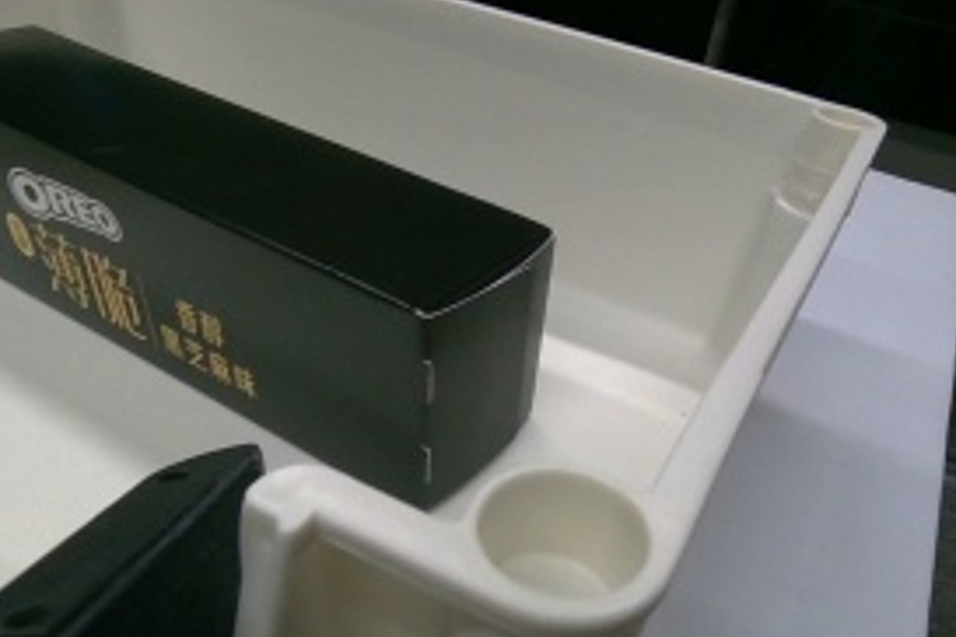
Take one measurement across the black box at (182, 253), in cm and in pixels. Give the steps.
Real size ≈ 6.7 cm
Edges: (143, 354), (239, 109)
Size in the image = √((239 - 143)² + (354 - 109)²) = 263 px
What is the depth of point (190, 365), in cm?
18.9
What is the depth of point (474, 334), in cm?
15.4
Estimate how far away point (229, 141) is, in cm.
18.1
